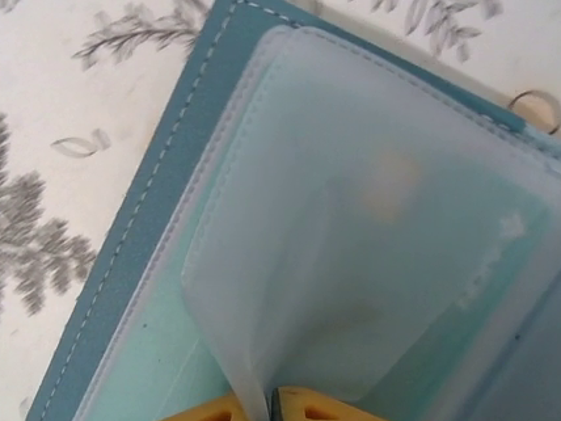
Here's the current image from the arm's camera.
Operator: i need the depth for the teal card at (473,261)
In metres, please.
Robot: 0.088 m.
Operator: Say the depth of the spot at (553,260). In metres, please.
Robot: 0.087 m.
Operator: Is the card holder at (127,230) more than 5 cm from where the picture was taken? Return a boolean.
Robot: True
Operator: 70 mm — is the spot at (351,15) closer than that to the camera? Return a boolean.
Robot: False
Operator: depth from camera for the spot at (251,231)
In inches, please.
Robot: 3.7 in.
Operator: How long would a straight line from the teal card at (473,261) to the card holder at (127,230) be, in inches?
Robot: 2.6 in.
